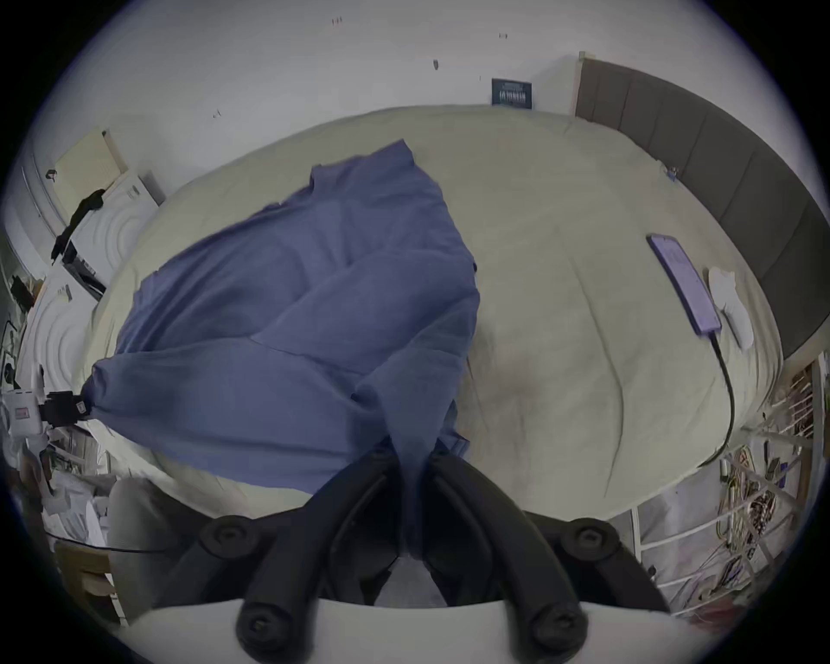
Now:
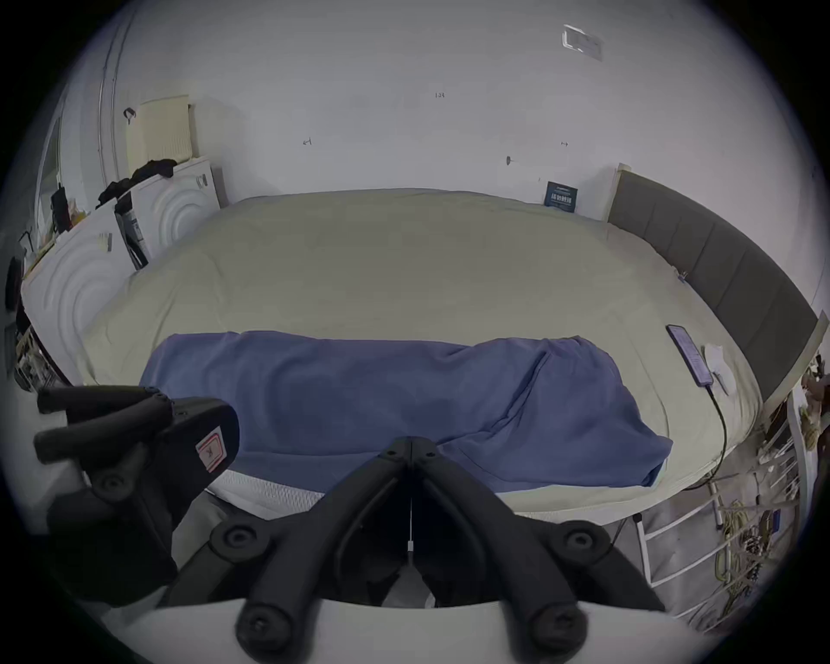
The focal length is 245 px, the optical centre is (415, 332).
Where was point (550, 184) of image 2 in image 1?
[495, 82]
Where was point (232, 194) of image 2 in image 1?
[167, 188]
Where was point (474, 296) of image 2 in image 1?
[309, 242]
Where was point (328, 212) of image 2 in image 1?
[229, 181]
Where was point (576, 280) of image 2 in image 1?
[489, 180]
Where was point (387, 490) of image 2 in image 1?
on the gripper
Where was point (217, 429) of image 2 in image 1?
on the gripper
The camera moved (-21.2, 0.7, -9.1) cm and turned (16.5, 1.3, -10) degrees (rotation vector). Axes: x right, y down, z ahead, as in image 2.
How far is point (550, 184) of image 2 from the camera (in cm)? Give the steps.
In image 1: (495, 82)
Lens distortion: too large to triangulate
Depth by eye ≈ 95.0 cm
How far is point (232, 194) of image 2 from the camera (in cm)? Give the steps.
In image 1: (167, 188)
Lens distortion: too large to triangulate
Depth by eye ≈ 107.0 cm
